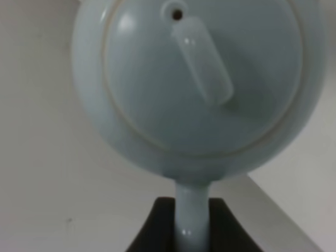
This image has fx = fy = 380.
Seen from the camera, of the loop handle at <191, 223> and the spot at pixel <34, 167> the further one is the spot at pixel <34, 167>.
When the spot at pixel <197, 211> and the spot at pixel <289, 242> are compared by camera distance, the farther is the spot at pixel <289, 242>.
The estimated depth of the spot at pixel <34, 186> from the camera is 12.7 inches.
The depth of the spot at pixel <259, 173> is 12.3 inches.
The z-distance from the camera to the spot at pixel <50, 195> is 12.8 inches.
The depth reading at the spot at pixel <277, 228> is 13.7 inches.
